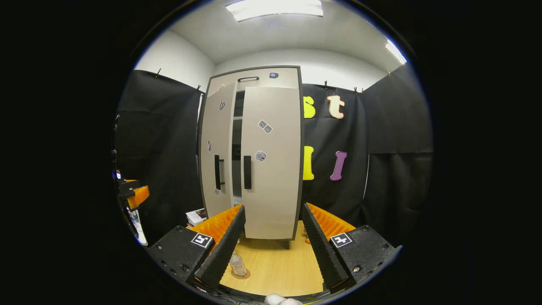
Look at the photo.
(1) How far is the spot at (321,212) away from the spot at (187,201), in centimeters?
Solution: I'd say 139.2 centimeters.
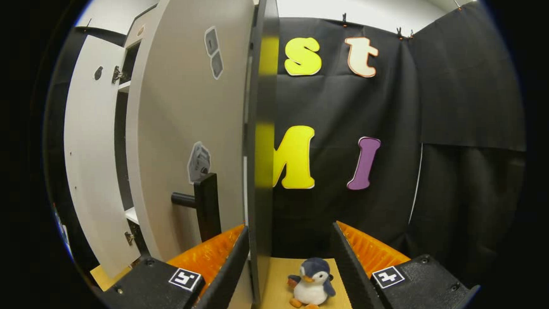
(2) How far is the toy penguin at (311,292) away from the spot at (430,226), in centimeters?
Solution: I'd say 73.8 centimeters.
